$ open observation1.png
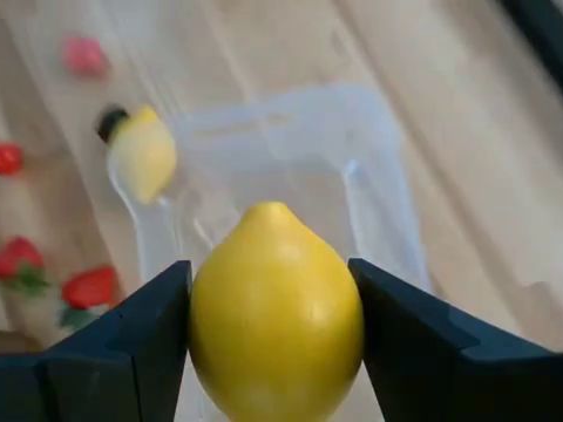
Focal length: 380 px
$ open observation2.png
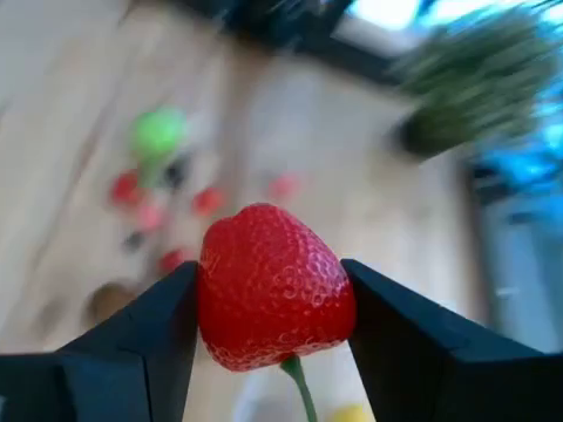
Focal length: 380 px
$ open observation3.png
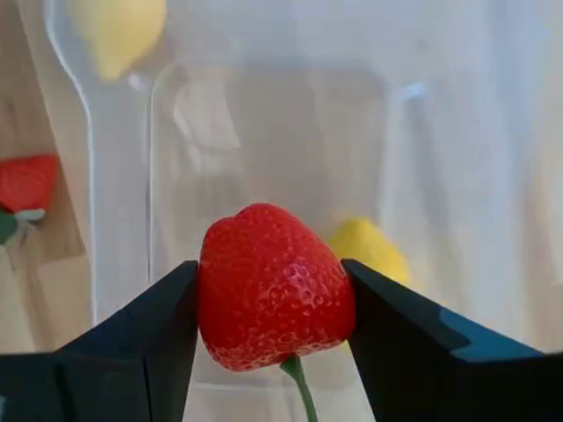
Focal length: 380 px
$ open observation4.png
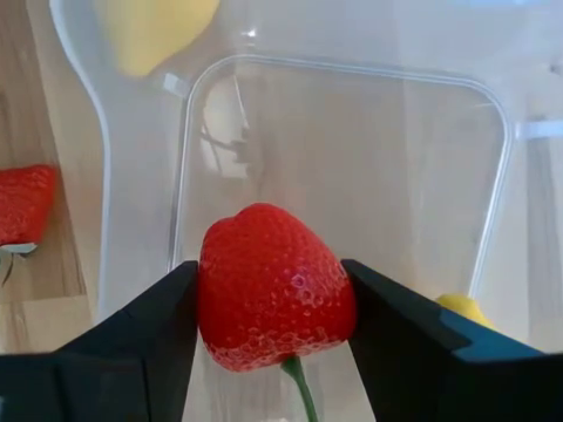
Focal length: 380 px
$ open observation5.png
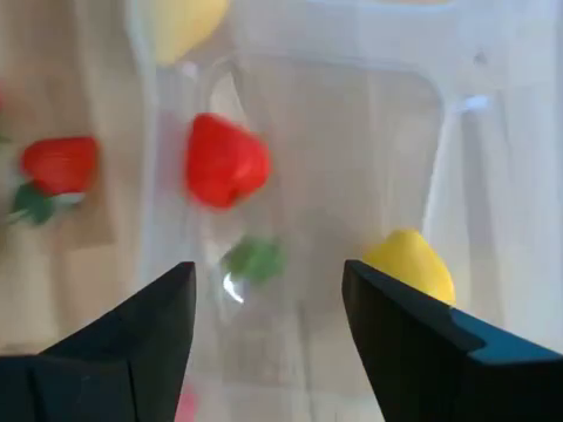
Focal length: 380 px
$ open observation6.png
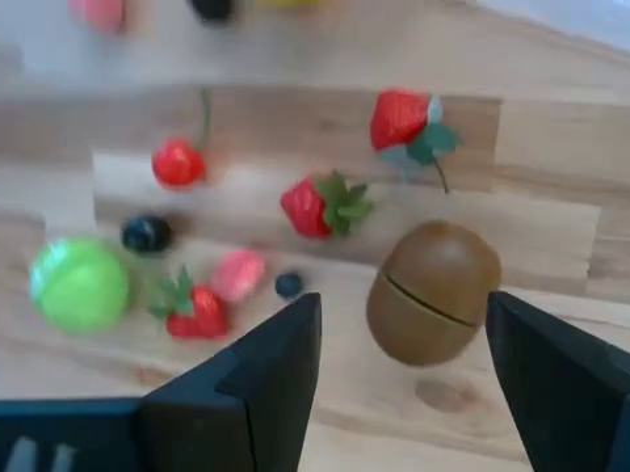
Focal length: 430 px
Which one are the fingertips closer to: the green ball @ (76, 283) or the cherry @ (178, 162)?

The cherry is nearer.

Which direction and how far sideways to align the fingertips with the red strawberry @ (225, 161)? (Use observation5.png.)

About 16 millimeters to the left, I think.

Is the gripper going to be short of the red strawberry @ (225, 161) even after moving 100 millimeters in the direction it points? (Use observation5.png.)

No.

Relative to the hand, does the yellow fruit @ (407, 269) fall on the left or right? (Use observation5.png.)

I'm going with right.

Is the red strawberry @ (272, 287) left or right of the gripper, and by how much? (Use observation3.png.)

Maybe 3 millimeters to the left.

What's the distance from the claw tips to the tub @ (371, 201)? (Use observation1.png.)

Roughly 168 millimeters.

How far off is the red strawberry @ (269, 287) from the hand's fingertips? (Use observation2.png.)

Estimated at 23 millimeters.

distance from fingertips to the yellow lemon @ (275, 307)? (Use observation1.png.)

Looks like 32 millimeters.

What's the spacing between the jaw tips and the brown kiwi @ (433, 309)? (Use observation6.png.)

About 67 millimeters.

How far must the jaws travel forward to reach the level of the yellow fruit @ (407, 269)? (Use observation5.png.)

Approximately 39 millimeters.

